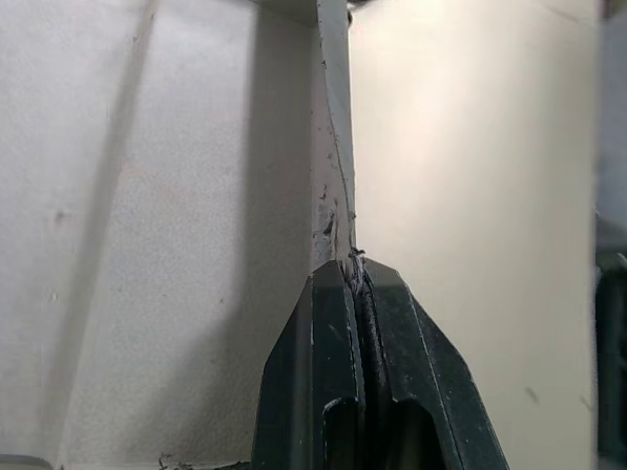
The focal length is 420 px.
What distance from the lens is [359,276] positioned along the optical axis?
3.13 inches

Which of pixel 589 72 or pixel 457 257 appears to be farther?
pixel 589 72

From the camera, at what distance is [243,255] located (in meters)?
0.109

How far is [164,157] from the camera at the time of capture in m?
0.117

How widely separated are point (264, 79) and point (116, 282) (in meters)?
0.078

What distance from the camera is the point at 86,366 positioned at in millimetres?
85

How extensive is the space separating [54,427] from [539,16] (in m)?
0.235

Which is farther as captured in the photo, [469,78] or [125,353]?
[469,78]

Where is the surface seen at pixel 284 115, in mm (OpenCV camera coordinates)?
(-9, -38, 131)

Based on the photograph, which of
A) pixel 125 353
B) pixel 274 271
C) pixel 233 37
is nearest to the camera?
pixel 125 353

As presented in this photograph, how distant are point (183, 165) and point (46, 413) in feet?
0.225

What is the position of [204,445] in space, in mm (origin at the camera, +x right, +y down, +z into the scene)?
(-23, 45, 87)

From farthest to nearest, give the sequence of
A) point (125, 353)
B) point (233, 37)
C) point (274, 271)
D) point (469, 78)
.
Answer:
point (469, 78) → point (233, 37) → point (274, 271) → point (125, 353)

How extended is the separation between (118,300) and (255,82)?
0.079m

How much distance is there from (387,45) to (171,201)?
0.366 feet

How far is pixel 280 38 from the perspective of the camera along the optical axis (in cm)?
14.2

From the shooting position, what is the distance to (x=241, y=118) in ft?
0.418

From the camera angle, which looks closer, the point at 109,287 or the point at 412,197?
the point at 109,287

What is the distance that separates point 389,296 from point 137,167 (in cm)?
7.9

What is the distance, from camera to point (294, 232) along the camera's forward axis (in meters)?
0.115

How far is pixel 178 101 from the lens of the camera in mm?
124

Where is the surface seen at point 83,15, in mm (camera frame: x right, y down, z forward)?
(-71, -68, 127)

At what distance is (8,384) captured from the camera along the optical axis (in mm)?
89
